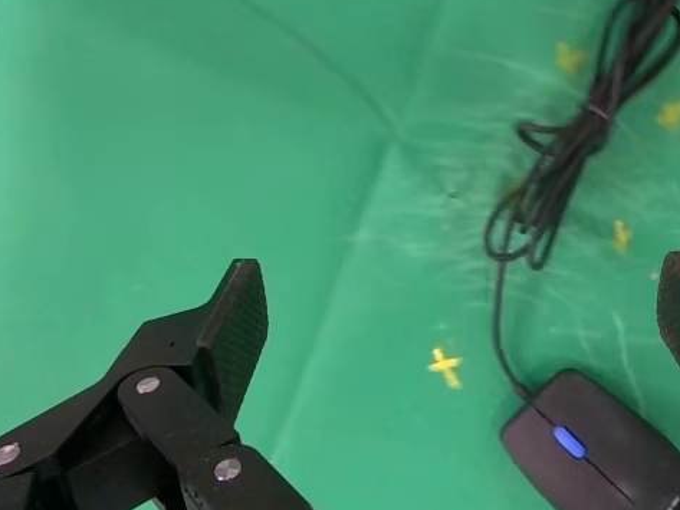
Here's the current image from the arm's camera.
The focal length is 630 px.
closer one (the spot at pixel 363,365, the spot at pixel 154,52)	the spot at pixel 154,52
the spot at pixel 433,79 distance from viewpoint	246mm
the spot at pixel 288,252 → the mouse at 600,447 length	169mm
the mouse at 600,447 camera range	280mm
